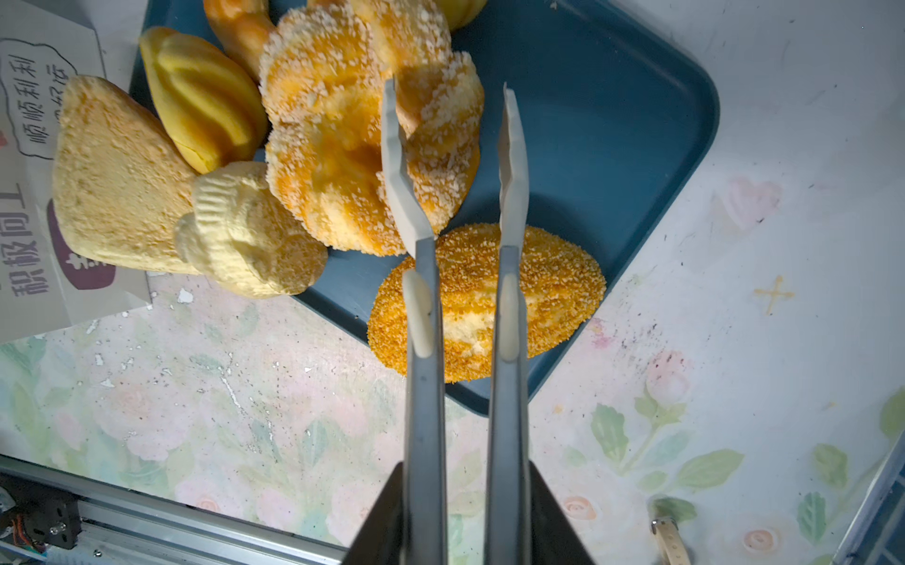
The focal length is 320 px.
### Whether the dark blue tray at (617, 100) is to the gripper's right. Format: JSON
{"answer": true}

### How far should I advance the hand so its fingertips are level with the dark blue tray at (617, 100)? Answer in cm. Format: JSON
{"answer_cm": 18.0}

